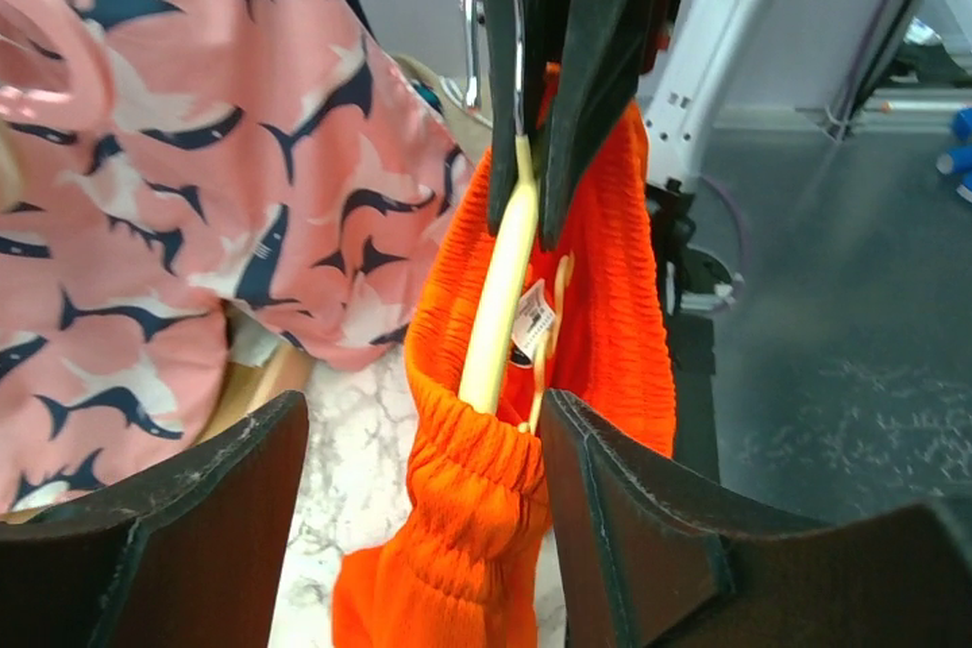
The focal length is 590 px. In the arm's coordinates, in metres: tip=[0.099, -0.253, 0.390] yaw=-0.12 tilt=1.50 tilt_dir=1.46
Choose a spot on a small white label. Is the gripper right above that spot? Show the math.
Small white label: pixel (535, 317)
Going straight down, the gripper lands at: (429, 415)
Gap right in the image ≈ 0.036 m
Gap up in the image ≈ 0.088 m
Image right, in the arm's axes = (cos(yaw), sin(yaw)) = (cos(-0.12), sin(-0.12)) = (0.993, -0.120)
Image up, in the arm's axes = (-sin(yaw), cos(yaw)) = (0.120, 0.993)
Move = gap right × image right + gap up × image up = 0.036 × (0.993, -0.120) + 0.088 × (0.120, 0.993) = (0.046, 0.083) m
New position = tip + move = (0.099, -0.253) + (0.046, 0.083) = (0.145, -0.170) m
Length of the move = √(0.046² + 0.083²) = 0.095 m
Lined up (within 0.02 m)? 0.095 ≥ 0.02, so no
